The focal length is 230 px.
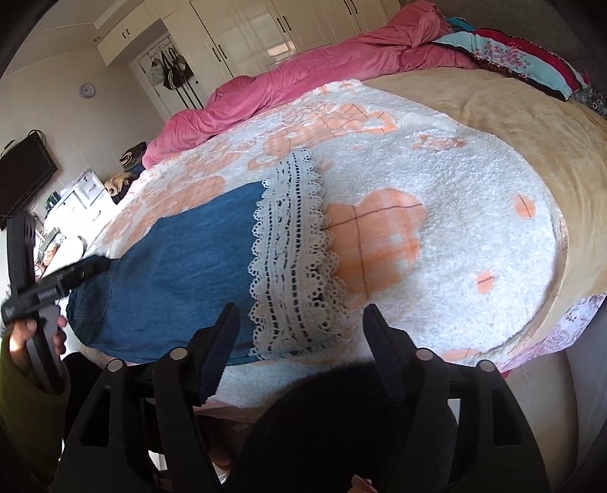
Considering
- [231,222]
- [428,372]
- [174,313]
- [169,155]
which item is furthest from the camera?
[169,155]

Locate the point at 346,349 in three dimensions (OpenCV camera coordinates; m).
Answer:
(0.030, 0.065, 0.142)

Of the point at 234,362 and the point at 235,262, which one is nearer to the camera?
the point at 234,362

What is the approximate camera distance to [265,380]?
0.528ft

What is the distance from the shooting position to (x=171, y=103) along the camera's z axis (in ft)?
8.401

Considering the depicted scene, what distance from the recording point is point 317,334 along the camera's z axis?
0.437 feet

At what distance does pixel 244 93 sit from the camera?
2.468 ft

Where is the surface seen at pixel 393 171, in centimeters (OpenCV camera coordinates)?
(8.7, -7.5, 19.9)

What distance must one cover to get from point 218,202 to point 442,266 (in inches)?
10.63

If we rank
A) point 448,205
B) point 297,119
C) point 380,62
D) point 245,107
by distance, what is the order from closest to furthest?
1. point 448,205
2. point 297,119
3. point 380,62
4. point 245,107

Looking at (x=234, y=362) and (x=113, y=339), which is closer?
(x=234, y=362)

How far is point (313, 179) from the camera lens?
8.51 inches

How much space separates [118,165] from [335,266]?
9.051 ft

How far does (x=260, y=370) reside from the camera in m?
0.161

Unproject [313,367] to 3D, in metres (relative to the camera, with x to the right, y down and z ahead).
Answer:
(0.008, 0.081, 0.148)

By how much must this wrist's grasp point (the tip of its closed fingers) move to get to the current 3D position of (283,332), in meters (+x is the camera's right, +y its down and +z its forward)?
(-0.013, 0.016, 0.014)

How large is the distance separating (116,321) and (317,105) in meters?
0.594

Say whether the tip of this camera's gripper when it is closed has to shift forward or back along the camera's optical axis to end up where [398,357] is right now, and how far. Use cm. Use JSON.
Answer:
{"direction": "back", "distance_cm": 5.8}

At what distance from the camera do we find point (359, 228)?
172 millimetres

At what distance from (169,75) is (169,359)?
12.234 ft

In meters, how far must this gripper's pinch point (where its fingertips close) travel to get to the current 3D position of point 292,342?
0.024

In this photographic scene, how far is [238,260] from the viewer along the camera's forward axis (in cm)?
20.3

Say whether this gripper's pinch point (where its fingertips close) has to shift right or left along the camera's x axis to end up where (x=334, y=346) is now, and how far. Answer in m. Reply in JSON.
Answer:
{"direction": "right", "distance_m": 0.021}

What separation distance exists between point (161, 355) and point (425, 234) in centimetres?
25.7

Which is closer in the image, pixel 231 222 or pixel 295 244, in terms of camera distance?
pixel 295 244

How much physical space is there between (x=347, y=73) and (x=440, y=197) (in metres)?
0.743

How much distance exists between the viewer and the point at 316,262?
15.4cm
